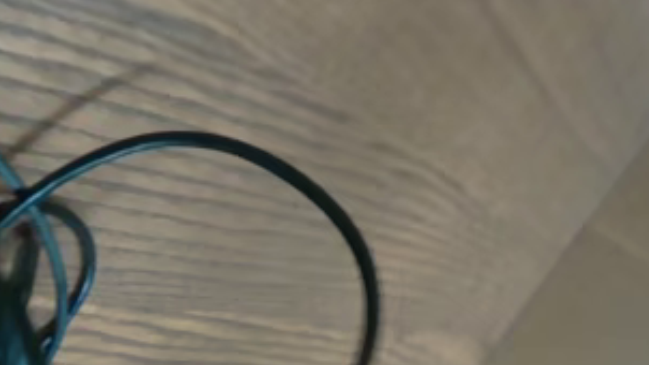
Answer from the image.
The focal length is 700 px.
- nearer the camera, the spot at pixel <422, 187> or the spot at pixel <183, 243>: the spot at pixel <183, 243>
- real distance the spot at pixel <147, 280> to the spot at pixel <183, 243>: 2.2cm
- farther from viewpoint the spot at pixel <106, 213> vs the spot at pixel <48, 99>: the spot at pixel <106, 213>
